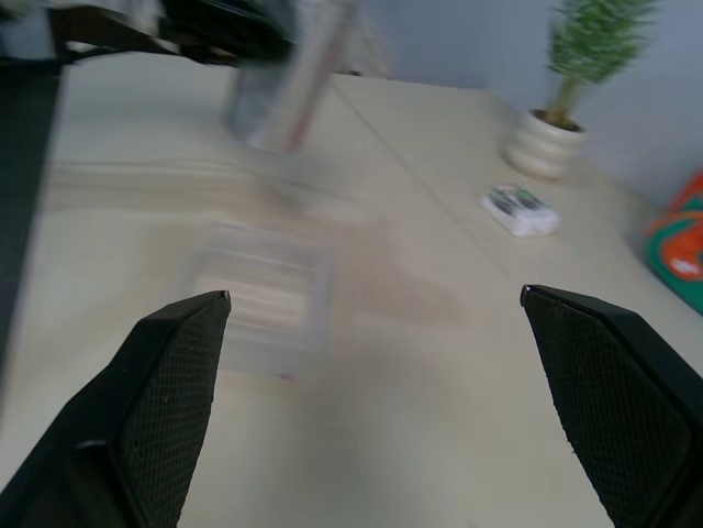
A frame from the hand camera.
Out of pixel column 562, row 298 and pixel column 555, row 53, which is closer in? Pixel column 562, row 298.
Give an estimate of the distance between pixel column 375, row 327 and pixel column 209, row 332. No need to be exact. Roughly 26 centimeters.
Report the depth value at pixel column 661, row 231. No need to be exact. Roughly 51 centimeters.
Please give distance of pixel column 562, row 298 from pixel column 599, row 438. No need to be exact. Roughly 3 centimeters.
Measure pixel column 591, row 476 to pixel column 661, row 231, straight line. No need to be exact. Roughly 55 centimeters.
